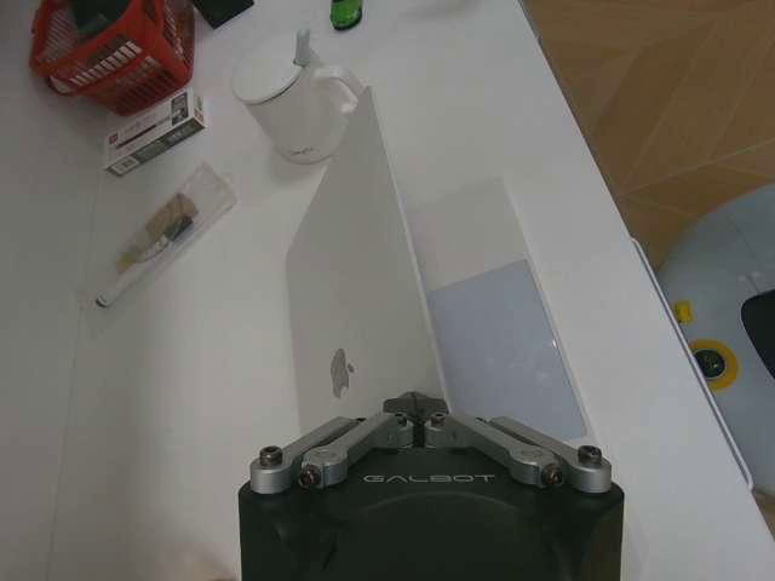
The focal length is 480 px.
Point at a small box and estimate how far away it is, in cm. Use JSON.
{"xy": [155, 132], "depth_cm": 60.1}
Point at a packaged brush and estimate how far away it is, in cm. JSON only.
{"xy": [164, 237], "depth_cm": 53.1}
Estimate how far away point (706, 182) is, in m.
1.041
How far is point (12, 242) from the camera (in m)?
0.509
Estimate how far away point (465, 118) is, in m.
0.450
